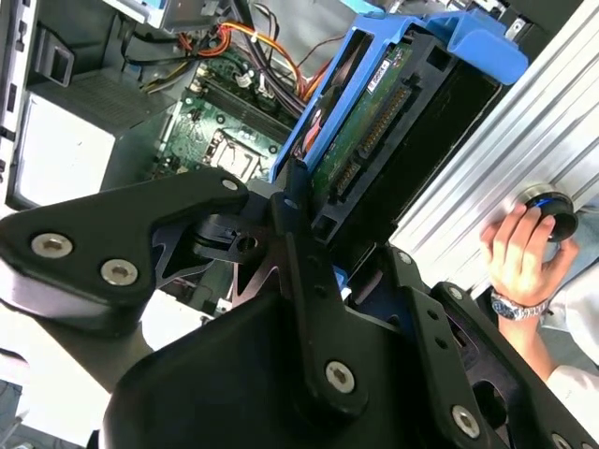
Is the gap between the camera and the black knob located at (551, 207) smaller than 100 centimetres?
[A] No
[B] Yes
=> B
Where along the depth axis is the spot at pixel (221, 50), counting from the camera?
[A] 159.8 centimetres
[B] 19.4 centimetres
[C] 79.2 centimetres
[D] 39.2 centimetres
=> D
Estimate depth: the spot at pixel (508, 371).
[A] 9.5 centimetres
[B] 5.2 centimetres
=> A
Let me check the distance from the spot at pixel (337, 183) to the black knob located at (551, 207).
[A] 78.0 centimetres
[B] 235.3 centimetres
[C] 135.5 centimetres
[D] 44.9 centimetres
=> D
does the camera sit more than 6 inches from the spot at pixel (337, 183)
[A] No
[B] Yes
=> A
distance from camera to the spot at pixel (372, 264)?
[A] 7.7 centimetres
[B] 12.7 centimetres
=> B
